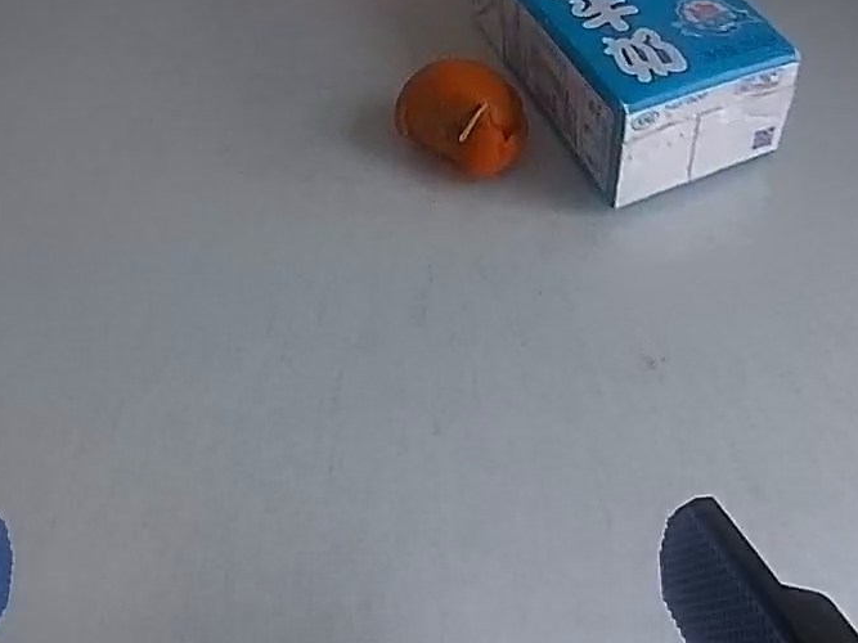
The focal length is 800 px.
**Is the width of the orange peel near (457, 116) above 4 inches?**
no

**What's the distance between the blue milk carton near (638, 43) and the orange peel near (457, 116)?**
roughly 2.3 inches

